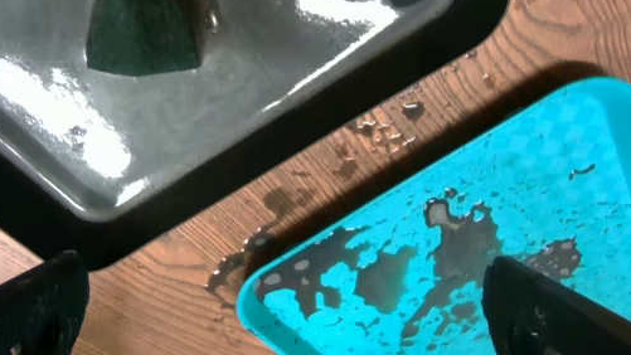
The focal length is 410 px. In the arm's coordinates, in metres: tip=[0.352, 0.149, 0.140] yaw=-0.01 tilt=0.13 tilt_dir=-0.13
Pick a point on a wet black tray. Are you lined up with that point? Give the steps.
Wet black tray: pixel (216, 78)
Going straight down, the gripper lands at: (250, 73)
Offset right in the picture: about -0.018 m
Offset up in the picture: about -0.002 m
Picture right, in the arm's axes = (cos(yaw), sin(yaw)) = (cos(-0.01), sin(-0.01)) = (1.000, -0.010)
Picture up, in the arm's axes = (-sin(yaw), cos(yaw)) = (0.010, 1.000)
Move = offset right * picture right + offset up * picture up = -0.018 * (1.000, -0.010) + (-0.002) * (0.010, 1.000) = (-0.018, -0.002) m
New position = tip + move = (0.352, 0.149) + (-0.018, -0.002) = (0.334, 0.147) m
Distance to move = sqrt((-0.018)^2 + (-0.002)^2) = 0.018 m
Lined up (within 0.02 m)? 0.018 < 0.02, so yes
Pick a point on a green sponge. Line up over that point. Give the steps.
Green sponge: pixel (140, 9)
Going straight down, the gripper lands at: (250, 73)
Offset right in the picture: about -0.045 m
Offset up in the picture: about 0.041 m
Picture right, in the arm's axes = (cos(yaw), sin(yaw)) = (cos(-0.01), sin(-0.01)) = (1.000, -0.010)
Picture up, in the arm's axes = (-sin(yaw), cos(yaw)) = (0.010, 1.000)
Move = offset right * picture right + offset up * picture up = -0.045 * (1.000, -0.010) + 0.041 * (0.010, 1.000) = (-0.045, 0.041) m
New position = tip + move = (0.352, 0.149) + (-0.045, 0.041) = (0.307, 0.190) m
Distance to move = sqrt((-0.045)^2 + 0.041^2) = 0.061 m
Lined up already (within 0.02 m)? 0.061 >= 0.02, so no
